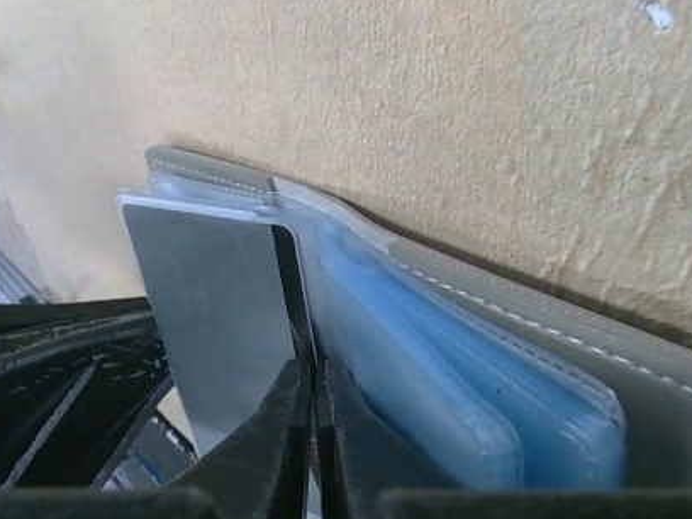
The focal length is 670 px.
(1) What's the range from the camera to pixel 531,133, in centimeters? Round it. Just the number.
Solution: 8
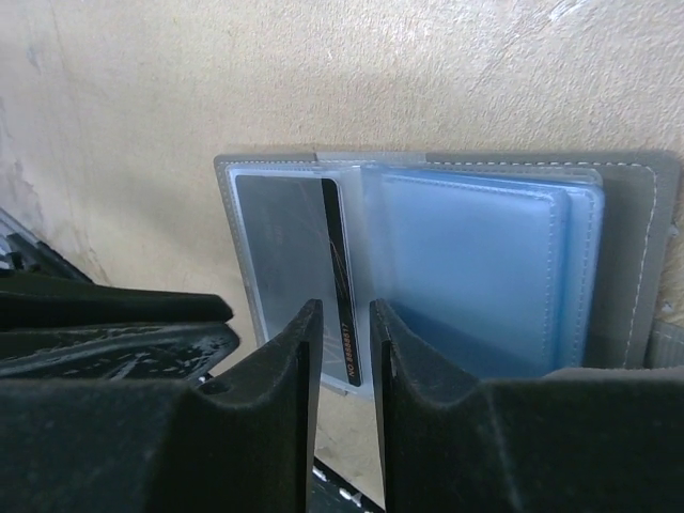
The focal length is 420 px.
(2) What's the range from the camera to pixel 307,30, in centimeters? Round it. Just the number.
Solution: 13
